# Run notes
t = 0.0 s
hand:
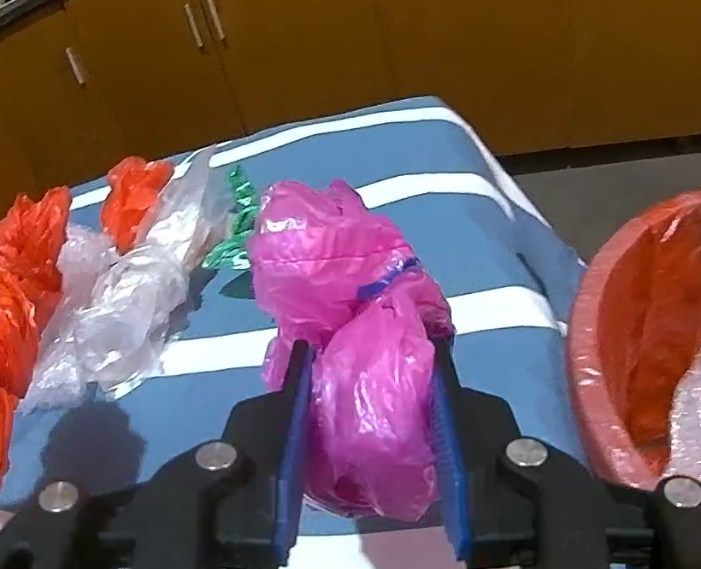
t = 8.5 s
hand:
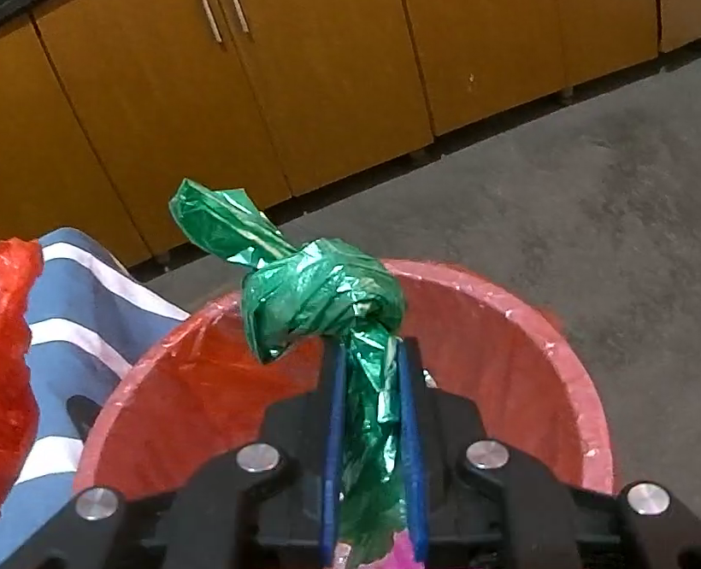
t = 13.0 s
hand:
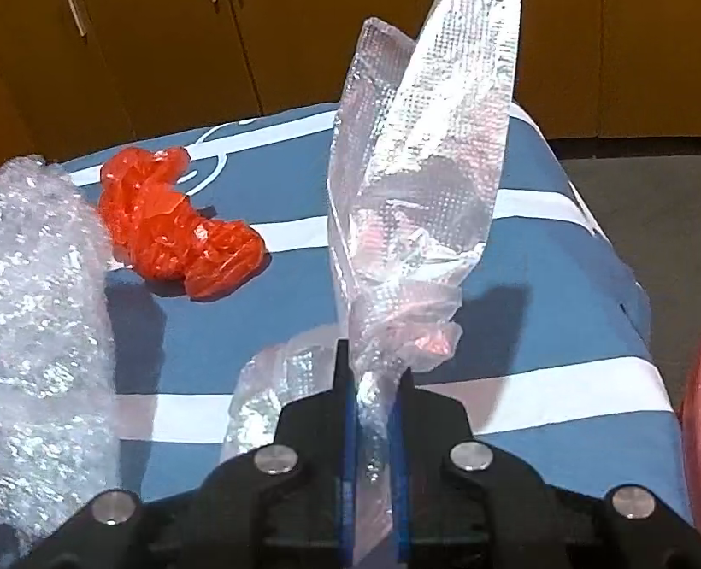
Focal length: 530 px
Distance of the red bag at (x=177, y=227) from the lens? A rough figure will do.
29 cm.

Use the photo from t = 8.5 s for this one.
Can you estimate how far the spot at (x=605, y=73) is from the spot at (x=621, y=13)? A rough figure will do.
19 cm.

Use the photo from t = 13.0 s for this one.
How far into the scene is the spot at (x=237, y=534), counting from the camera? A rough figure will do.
6 cm.

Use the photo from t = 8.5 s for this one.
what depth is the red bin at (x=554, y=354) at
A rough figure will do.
24 cm.

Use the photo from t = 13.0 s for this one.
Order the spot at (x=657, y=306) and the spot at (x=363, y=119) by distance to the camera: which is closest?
The spot at (x=363, y=119).

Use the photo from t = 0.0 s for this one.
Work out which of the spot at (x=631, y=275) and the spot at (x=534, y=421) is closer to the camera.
The spot at (x=534, y=421).

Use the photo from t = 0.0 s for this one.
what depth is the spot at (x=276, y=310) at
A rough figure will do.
13 cm.

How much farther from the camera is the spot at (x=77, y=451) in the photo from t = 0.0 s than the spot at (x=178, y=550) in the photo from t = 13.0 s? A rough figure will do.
20 cm.

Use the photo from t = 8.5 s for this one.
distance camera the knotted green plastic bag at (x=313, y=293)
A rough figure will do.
12 cm.

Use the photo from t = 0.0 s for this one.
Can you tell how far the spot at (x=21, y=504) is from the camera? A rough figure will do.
24 cm.

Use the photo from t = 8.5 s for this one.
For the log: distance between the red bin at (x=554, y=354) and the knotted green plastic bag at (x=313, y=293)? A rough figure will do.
17 cm.

